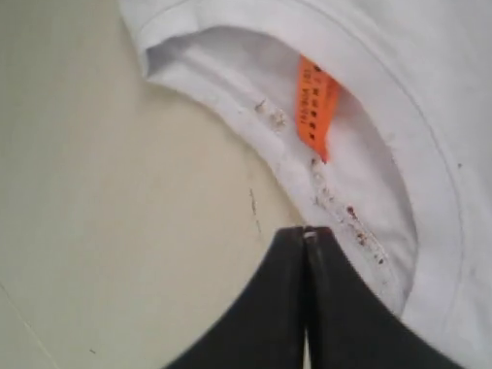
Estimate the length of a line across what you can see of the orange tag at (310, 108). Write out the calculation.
Actual size ~ 1.8 cm
Edges: (295, 107), (335, 111)
Size in the image = sqrt((335 - 295)**2 + (111 - 107)**2) = 40 px
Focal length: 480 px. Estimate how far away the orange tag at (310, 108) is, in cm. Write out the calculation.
Depth = focal length * actual size / size in the image = 480 * 1.8 / 40 = 21.6 cm
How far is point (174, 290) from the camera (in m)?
0.290
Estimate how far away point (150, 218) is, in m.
0.289
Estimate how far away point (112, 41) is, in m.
0.278
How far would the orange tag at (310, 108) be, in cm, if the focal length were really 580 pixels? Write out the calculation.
Depth = focal length * actual size / size in the image = 580 * 1.8 / 40 = 26.1 cm
